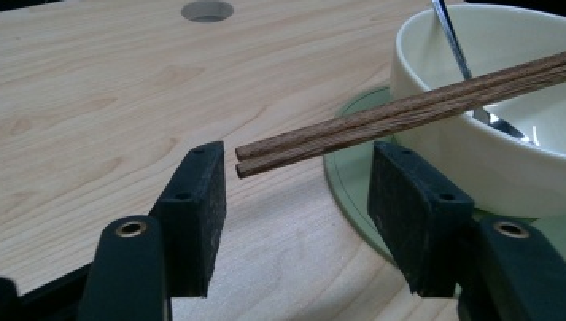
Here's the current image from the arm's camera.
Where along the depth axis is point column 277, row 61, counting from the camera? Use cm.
27.1 cm
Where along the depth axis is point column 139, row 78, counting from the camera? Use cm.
24.6 cm
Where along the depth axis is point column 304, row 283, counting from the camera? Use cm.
15.4 cm
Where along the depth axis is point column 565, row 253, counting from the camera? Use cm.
16.9 cm
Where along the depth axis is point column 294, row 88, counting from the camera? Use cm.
25.0 cm
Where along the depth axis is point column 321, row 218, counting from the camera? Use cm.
17.8 cm
